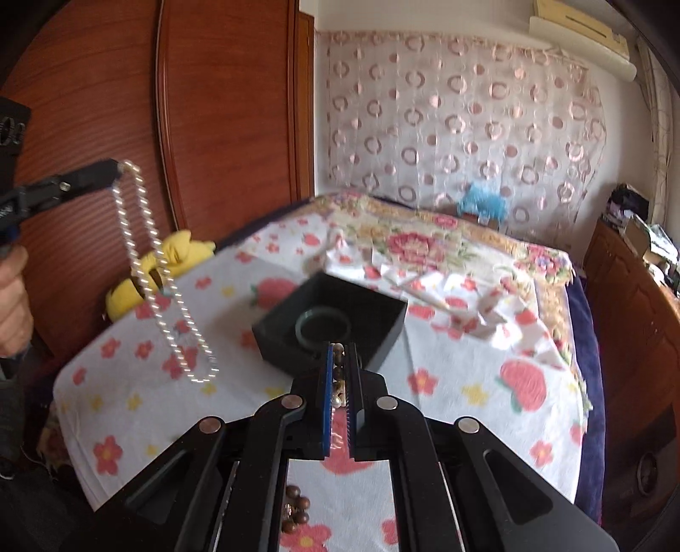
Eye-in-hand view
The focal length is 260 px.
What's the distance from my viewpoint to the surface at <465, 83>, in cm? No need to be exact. 127 cm
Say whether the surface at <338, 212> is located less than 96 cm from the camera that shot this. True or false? false
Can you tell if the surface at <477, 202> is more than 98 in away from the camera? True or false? false
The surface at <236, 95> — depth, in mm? 807 mm
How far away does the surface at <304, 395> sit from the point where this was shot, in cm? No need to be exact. 8 cm
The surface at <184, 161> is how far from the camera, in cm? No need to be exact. 75 cm
